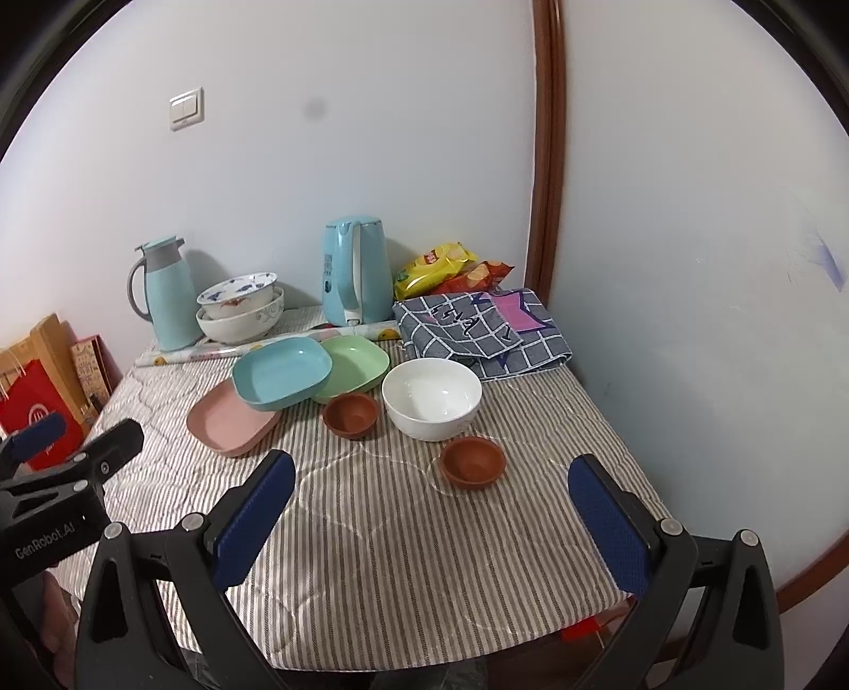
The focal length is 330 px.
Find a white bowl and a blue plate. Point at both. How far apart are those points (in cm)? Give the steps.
White bowl: pixel (431, 396), depth ≈ 44.1 cm
Blue plate: pixel (278, 374), depth ≈ 45.1 cm
Offset in the image plane ≈ 22.9 cm
Depth offset = 45.1 − 44.1 = 1.0 cm
Straight-line distance = √(offset in the image plane² + depth offset²) = √(22.9² + 1.0²) = 22.9 cm
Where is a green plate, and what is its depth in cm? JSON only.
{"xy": [361, 362], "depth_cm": 53.4}
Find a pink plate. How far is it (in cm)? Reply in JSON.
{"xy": [219, 420], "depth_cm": 40.7}
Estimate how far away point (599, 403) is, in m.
0.617
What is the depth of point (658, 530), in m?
0.062
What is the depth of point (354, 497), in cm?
33.1
